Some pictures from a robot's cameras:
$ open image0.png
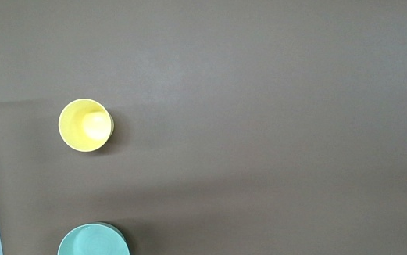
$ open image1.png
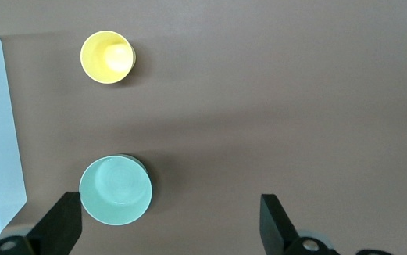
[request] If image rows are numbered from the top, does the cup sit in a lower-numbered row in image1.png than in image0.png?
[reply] yes
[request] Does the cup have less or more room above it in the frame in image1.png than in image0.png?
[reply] less
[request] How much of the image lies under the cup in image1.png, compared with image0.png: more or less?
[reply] more
